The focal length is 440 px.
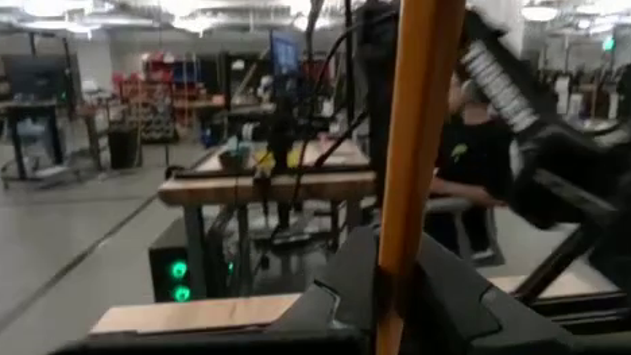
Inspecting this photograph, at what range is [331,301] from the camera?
68 millimetres

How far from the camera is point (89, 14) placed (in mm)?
5239

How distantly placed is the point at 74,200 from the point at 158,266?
10.478 ft

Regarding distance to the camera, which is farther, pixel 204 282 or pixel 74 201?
pixel 74 201

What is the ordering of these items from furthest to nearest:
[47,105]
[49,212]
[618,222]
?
[47,105], [49,212], [618,222]

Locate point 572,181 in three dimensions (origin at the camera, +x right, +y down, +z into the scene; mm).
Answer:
(177, 3, 283)

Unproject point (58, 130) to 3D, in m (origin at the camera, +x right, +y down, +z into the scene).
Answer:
(-2.899, -0.537, 5.245)

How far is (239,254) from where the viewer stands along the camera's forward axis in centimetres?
252.5

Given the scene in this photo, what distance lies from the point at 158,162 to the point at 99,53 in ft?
4.852

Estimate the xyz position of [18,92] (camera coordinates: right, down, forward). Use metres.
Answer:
(-3.253, -0.936, 5.117)

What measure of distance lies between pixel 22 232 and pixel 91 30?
104.34 inches

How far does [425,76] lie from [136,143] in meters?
6.012

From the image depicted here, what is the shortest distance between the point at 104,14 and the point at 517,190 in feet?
19.229

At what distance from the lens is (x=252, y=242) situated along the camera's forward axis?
105.94 inches

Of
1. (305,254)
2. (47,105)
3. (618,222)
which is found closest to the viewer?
(618,222)

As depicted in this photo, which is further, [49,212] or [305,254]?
[49,212]

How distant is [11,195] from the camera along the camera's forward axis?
4901 millimetres

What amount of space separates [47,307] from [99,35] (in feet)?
12.432

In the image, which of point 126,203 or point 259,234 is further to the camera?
point 126,203

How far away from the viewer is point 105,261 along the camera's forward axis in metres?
3.129

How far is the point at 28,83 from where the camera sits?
513.3 centimetres

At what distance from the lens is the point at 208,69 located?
5.426 m

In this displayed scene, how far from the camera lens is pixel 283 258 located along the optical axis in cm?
273.8
